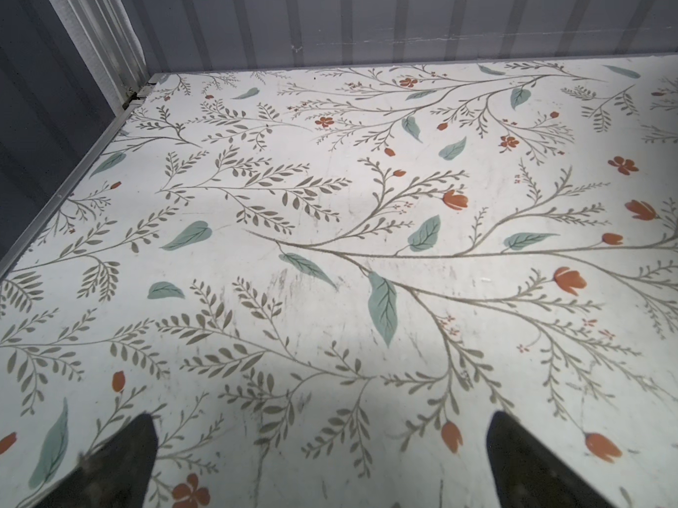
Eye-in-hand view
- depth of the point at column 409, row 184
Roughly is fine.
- 229 mm
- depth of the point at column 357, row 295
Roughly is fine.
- 181 mm
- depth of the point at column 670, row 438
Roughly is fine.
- 140 mm
